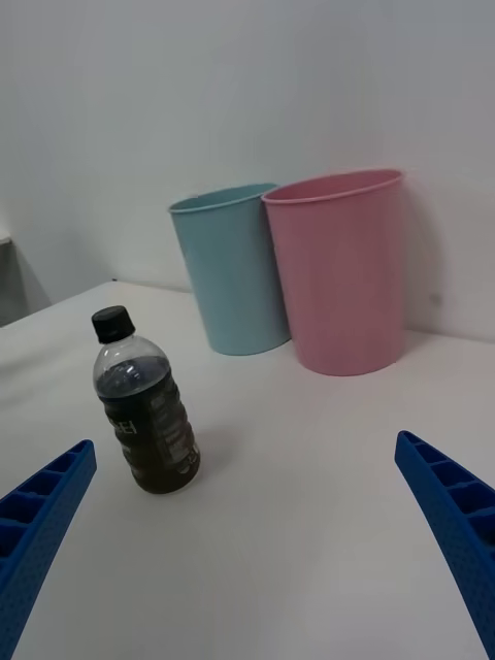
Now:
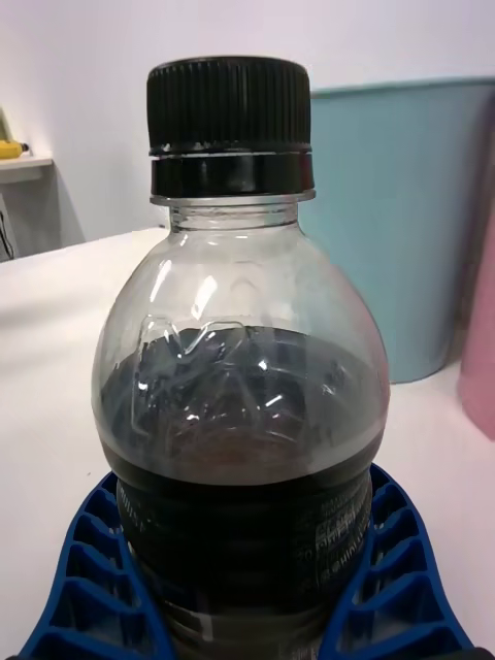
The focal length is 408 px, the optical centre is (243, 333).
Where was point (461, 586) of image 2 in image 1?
[273, 426]
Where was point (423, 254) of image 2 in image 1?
[253, 281]
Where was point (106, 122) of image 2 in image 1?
[56, 208]
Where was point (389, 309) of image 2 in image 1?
[245, 313]
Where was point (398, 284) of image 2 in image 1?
[246, 299]
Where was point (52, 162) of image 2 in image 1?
[10, 241]
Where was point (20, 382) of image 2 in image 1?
[42, 398]
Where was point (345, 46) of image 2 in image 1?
[208, 162]
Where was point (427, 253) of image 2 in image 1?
[255, 281]
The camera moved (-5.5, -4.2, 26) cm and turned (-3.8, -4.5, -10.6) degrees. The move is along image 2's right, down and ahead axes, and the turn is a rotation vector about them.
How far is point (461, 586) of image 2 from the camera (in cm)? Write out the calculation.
Match in image 1: (273, 426)
Lens distortion: too large to triangulate
Depth by eye ≈ 19.7 cm
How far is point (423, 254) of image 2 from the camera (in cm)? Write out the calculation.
Match in image 1: (253, 281)
Lens distortion: small
Corrected for the turn = (253, 281) rotated by (3.8, 4.5, 10.6) degrees = (297, 259)
Parallax in x = 297 − 423 = -126 px
Pixels from centre = 297 − 243 = 54 px
Depth = (focal length × move right − pixels from centre × move ahead) ÷ parallax = (408 × (-5.5) − 54 × 26) ÷ (-126) = (-2244 − 1404) ÷ (-126) = -3648 ÷ (-126) = 29.0 cm
